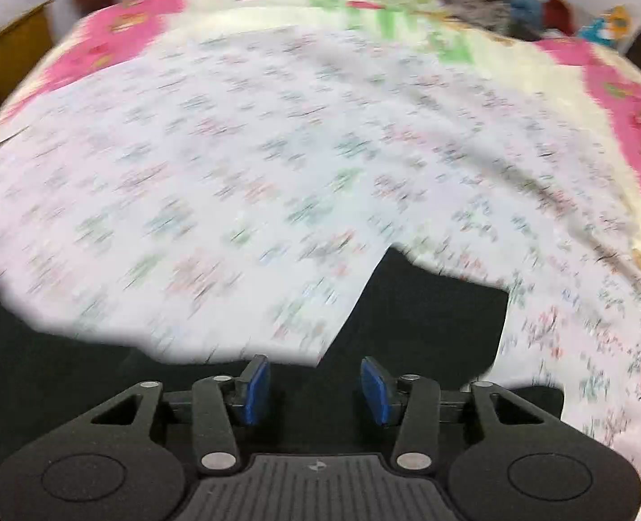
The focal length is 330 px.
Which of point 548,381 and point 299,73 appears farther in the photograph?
point 299,73

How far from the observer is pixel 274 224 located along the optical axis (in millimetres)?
289

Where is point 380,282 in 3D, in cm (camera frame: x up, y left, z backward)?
(-1.7, -4.8, -26.6)

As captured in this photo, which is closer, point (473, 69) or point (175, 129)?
point (175, 129)

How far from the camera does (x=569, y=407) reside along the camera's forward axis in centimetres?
21.3

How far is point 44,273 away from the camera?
0.233 meters

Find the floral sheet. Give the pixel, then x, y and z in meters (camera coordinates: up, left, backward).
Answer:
[271,155], at (0.110, 0.051, -0.335)

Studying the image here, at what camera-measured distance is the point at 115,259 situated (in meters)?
0.250

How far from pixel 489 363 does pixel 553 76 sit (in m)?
0.770

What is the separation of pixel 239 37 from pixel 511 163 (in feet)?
1.538

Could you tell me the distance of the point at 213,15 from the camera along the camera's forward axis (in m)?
0.492

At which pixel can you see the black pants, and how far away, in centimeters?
(424, 317), 24.6 centimeters

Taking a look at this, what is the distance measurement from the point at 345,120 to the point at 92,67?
53.9 cm

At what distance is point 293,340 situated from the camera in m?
0.231

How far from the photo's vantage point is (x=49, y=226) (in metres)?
0.263

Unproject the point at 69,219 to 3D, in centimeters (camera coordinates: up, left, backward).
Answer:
(4.7, 25.7, -26.9)

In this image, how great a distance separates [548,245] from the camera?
1.044 ft

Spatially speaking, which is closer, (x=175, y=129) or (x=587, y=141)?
(x=175, y=129)

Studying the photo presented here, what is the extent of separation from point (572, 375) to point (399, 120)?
1.166 ft
